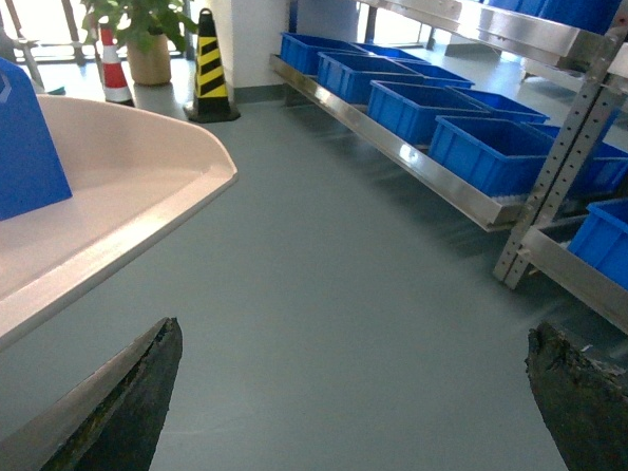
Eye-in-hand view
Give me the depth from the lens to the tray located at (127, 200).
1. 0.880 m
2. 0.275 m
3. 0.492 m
2
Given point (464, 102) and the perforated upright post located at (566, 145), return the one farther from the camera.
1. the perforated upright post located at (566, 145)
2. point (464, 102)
2
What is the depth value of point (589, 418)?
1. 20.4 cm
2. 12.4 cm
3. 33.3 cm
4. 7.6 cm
4
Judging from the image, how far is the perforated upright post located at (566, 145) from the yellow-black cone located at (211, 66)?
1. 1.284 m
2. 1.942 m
2
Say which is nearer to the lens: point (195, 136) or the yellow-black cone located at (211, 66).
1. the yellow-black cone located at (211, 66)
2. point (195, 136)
2
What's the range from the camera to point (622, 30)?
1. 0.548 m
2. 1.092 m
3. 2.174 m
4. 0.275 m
2
